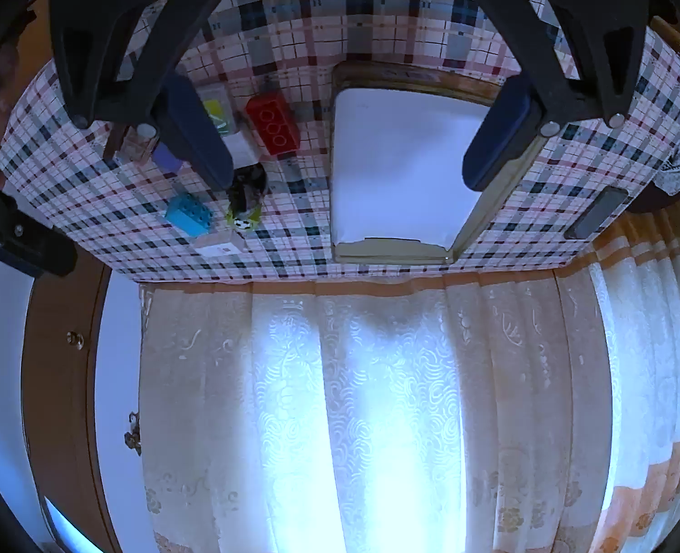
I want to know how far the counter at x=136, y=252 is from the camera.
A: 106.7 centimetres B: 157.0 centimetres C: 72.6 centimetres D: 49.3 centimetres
D
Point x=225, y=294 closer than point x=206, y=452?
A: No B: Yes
A
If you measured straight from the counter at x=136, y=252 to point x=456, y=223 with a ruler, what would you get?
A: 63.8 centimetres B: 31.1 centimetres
A
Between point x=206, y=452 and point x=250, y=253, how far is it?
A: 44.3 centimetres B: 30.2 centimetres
A
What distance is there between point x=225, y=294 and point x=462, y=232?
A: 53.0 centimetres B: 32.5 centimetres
A
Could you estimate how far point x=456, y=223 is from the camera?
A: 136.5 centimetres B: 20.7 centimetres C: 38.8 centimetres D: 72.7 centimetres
C
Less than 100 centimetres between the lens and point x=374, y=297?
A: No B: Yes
B
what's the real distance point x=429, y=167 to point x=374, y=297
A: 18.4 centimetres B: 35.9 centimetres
B
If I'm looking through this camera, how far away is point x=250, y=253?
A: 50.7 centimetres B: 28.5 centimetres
A
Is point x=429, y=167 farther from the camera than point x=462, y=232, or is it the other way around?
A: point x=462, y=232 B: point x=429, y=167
A
